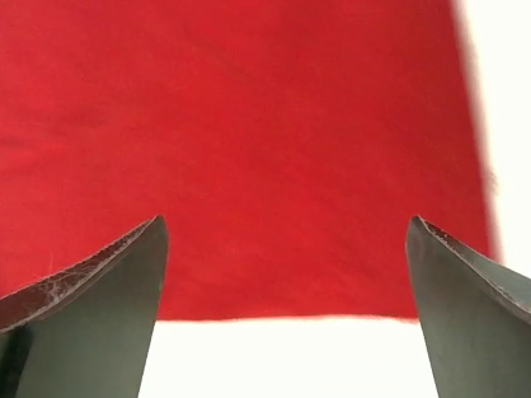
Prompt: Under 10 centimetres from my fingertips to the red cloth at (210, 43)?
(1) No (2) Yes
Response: (1)

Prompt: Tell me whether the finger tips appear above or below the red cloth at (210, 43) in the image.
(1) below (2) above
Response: (1)

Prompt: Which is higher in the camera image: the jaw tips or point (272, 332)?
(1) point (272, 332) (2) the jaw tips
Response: (2)

